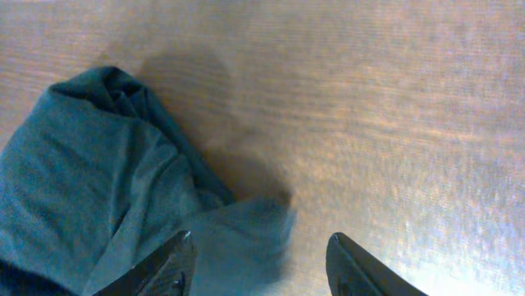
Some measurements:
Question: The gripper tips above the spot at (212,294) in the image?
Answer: Yes.

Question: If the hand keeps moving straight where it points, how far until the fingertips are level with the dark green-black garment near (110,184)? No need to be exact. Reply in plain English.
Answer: The dark green-black garment near (110,184) is 9 centimetres ahead.

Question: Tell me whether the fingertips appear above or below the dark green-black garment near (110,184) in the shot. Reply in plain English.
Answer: In the shot, the fingertips are below the dark green-black garment near (110,184).

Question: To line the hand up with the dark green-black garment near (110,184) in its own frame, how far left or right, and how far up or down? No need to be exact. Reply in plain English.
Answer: The in-plane displacement from the gripper axis to the dark green-black garment near (110,184) amounts to 11 centimetres left and 3 centimetres down.

